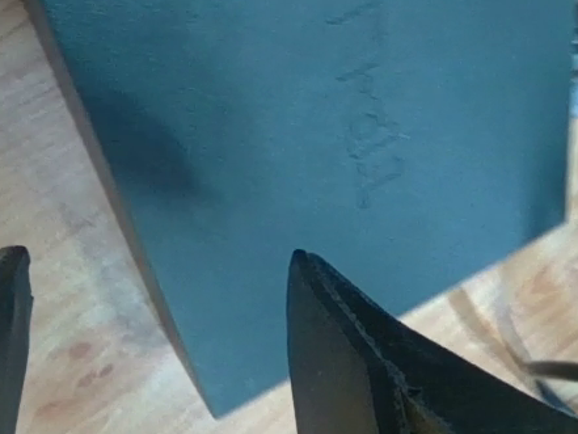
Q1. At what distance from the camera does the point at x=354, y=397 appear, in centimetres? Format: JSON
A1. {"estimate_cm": 10.0}

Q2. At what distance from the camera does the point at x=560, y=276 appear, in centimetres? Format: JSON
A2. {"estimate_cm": 28.7}

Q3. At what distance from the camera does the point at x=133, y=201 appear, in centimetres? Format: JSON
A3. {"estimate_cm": 14.7}

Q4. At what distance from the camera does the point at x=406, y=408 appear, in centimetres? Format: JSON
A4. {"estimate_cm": 8.5}

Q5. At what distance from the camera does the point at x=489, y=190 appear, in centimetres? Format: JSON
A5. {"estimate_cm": 19.7}

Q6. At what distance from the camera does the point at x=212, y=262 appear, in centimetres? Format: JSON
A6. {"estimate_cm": 16.6}

